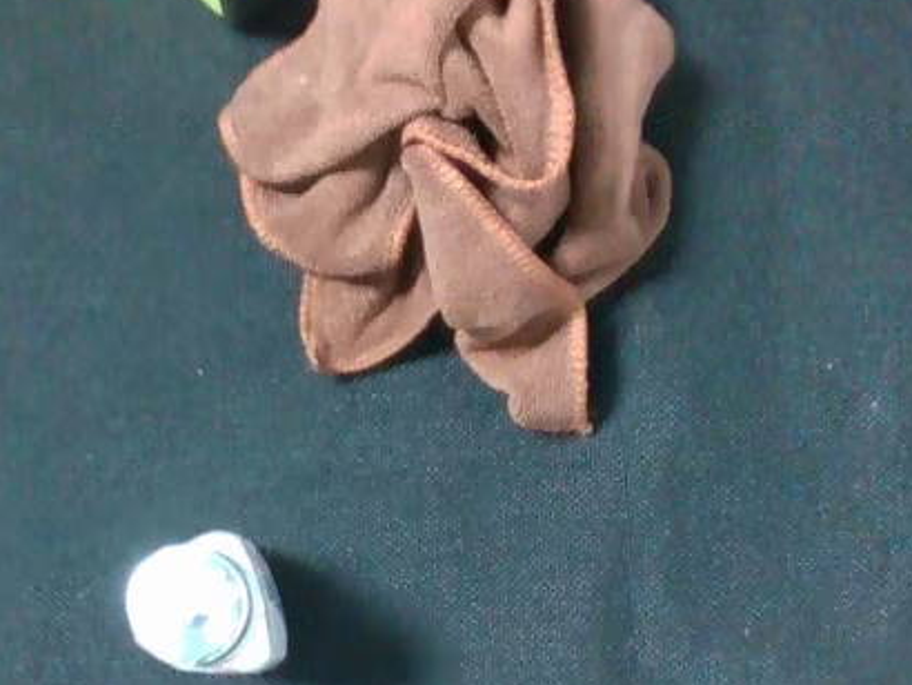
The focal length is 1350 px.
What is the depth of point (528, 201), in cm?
37.0
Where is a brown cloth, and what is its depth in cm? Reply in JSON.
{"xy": [439, 152], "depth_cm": 37.0}
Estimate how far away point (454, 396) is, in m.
0.43
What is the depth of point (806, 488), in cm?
42.0
